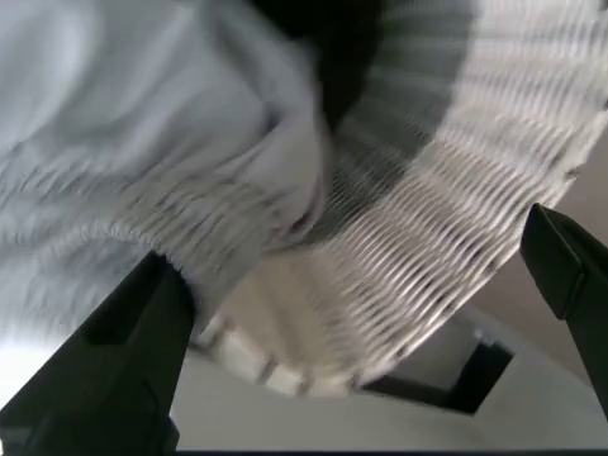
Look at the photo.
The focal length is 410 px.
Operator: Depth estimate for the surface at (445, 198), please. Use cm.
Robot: 32.2
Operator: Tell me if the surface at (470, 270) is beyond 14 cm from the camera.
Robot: Yes
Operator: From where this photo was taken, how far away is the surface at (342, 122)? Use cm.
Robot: 48.2
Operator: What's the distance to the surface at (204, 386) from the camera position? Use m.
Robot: 0.582
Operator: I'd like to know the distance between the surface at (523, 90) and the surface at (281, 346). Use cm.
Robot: 24.8
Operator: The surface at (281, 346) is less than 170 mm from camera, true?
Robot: No
